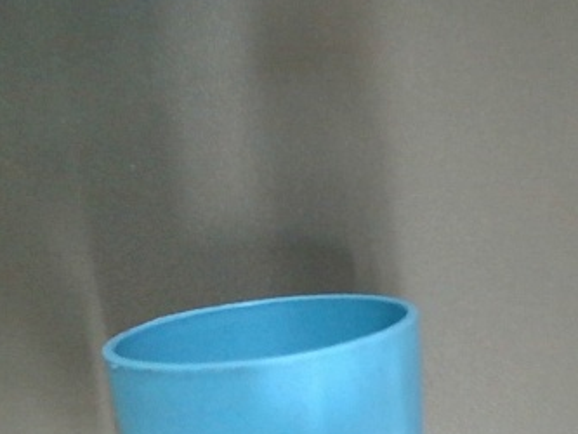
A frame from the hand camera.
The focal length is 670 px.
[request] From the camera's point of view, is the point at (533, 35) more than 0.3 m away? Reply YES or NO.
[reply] NO
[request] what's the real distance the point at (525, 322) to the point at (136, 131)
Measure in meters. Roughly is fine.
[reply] 0.14 m
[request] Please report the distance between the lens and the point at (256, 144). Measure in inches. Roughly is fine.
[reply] 9 in
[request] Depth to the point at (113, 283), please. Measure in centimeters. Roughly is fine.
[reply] 21 cm
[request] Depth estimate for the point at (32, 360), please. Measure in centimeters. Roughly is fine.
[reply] 21 cm
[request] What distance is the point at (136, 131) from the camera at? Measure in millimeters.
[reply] 215 mm
